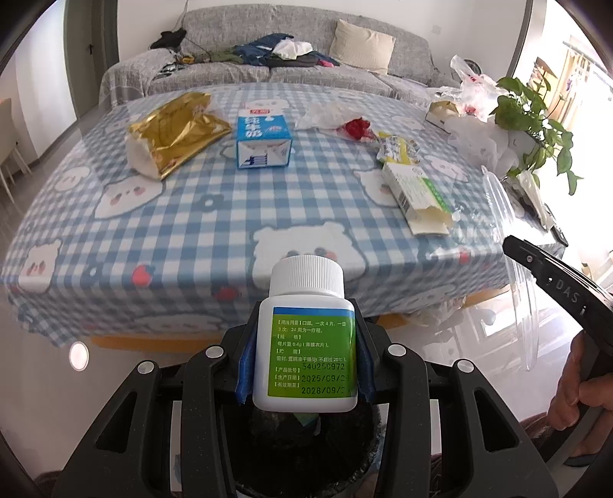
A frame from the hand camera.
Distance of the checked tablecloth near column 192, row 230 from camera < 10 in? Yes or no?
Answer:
Yes.
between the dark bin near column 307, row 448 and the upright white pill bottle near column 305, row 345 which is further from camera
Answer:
The dark bin.
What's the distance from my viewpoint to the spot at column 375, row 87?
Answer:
Approximately 982 mm.
